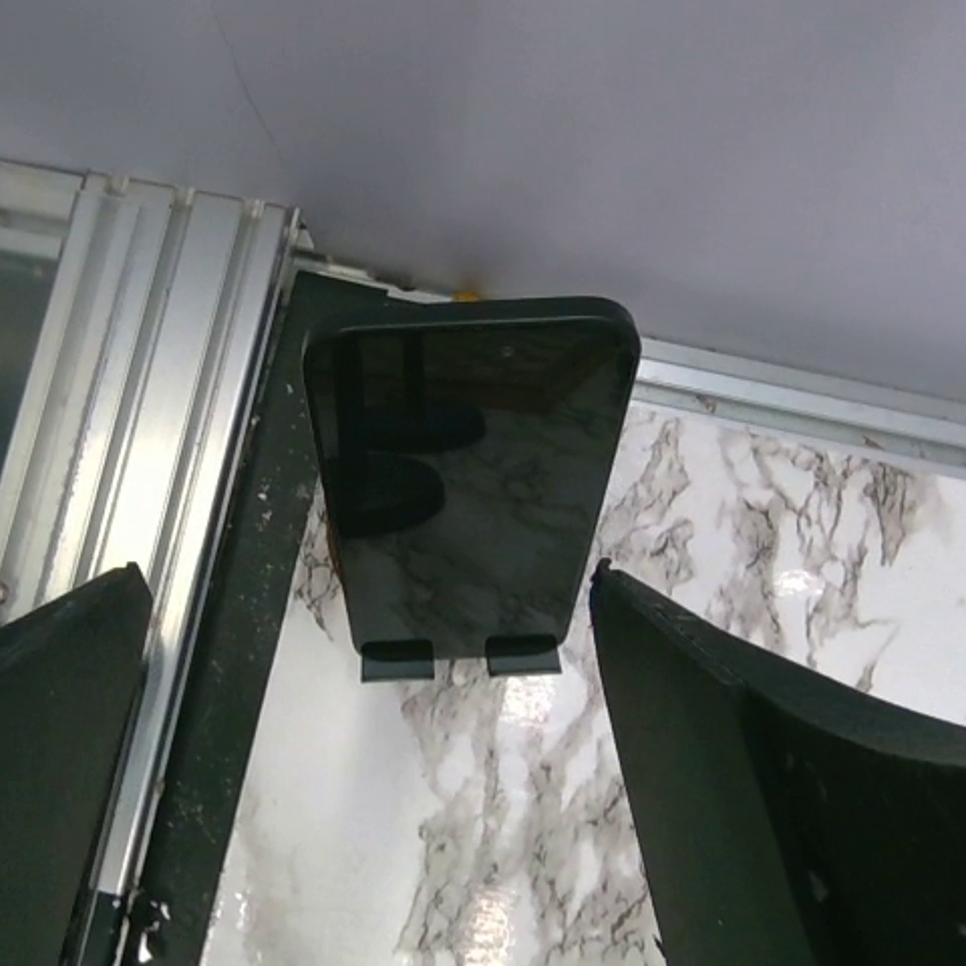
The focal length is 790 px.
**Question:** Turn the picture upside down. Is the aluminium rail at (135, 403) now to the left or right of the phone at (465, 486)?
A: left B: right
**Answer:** B

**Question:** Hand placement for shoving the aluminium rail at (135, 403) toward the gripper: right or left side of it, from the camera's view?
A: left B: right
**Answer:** A

